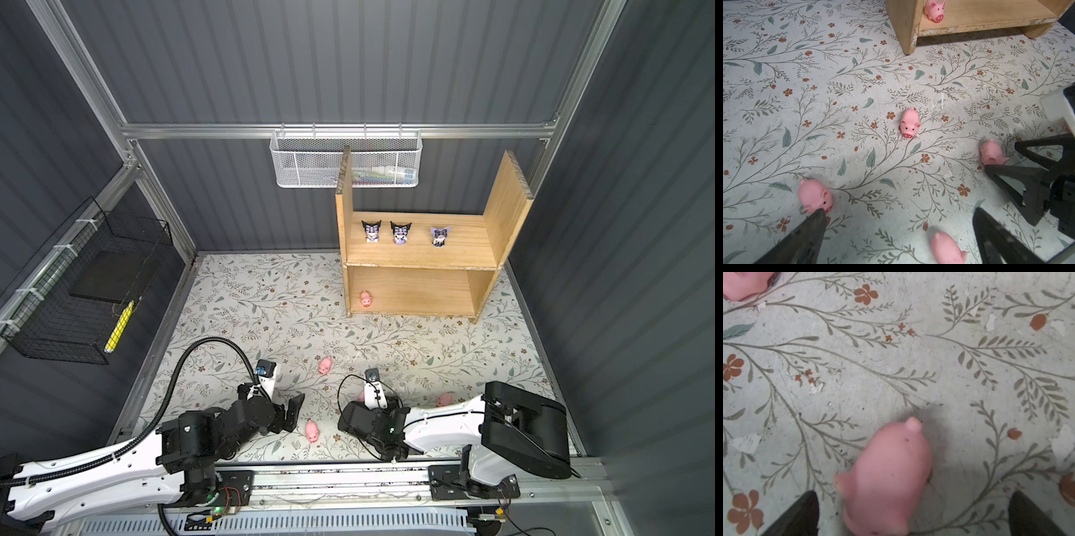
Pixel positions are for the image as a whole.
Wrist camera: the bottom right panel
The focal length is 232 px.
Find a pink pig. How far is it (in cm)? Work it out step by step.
Location: (887, 481)
Edges: (838, 492), (931, 471)
Size in the image = sqrt((931 - 838)^2 + (492 - 471)^2) = 95 px
Actual size ≈ 3.7 cm
Distance = focal length * actual size / size in the image = 232 * 3.7 / 95 = 9.0 cm
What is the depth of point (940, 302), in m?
0.14
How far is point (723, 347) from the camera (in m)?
0.14
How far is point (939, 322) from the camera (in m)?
0.13
